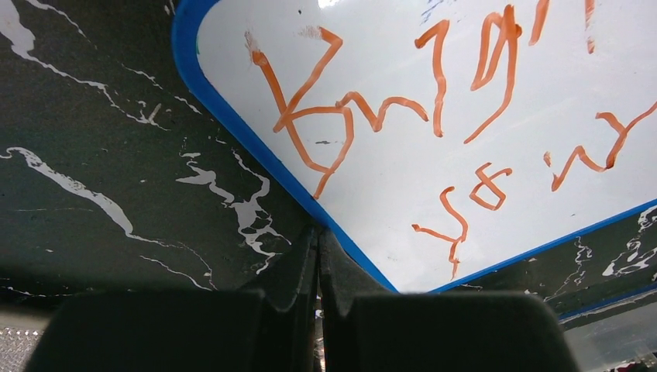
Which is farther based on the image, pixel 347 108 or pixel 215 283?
pixel 215 283

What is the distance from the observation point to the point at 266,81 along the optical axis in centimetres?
9.7

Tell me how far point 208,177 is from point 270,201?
0.026 meters

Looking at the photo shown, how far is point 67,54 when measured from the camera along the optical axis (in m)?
0.084

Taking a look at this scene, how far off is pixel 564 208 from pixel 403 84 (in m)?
0.134

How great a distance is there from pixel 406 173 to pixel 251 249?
0.078 m

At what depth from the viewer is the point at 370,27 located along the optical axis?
0.298ft

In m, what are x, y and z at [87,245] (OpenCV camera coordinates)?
(-0.095, 0.023, 0.134)

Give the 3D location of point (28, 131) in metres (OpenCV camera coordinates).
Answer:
(-0.086, -0.017, 0.096)

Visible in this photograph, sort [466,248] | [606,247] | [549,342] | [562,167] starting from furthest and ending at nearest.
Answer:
[606,247] → [466,248] → [562,167] → [549,342]

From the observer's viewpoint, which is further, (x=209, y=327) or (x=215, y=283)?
(x=215, y=283)

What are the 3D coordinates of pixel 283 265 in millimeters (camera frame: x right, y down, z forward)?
(-11, 22, 95)

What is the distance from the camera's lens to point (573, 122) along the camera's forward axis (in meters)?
0.131

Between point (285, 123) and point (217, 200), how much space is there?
4.4 centimetres

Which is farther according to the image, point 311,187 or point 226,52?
point 311,187

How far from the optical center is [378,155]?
0.125 metres

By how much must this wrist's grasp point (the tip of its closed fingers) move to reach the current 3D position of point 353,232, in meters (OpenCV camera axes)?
(0.017, 0.003, 0.007)

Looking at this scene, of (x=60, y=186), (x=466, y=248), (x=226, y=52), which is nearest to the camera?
(x=226, y=52)

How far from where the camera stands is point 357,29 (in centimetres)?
9.1

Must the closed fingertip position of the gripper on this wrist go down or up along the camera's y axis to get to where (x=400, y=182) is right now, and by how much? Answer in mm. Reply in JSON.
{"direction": "up", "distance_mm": 20}

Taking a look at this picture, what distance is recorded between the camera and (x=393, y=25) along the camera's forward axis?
91 millimetres

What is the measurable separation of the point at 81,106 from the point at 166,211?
48 millimetres

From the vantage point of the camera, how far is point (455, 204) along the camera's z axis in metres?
0.155

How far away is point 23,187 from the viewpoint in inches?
4.30

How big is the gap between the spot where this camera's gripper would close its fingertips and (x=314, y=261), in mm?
47

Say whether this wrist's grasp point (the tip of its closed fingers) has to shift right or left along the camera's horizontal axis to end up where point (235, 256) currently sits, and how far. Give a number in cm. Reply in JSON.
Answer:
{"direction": "left", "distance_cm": 3.9}
